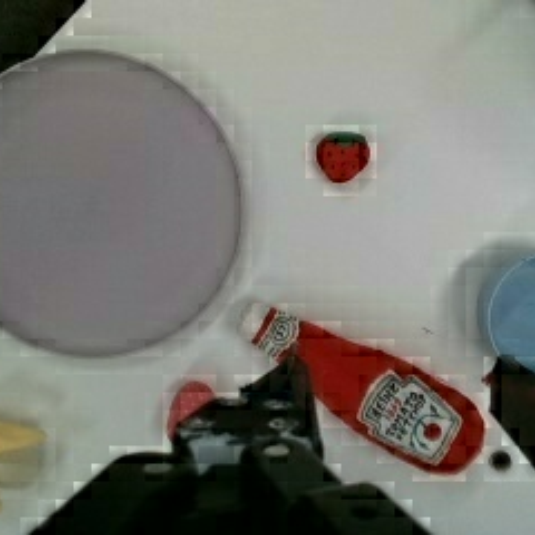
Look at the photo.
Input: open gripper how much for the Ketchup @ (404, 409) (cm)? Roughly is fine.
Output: I'd put it at 6 centimetres.
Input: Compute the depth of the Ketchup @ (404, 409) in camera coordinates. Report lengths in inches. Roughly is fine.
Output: Its depth is about 21 inches.
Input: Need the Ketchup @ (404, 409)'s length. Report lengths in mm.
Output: Around 209 millimetres long.
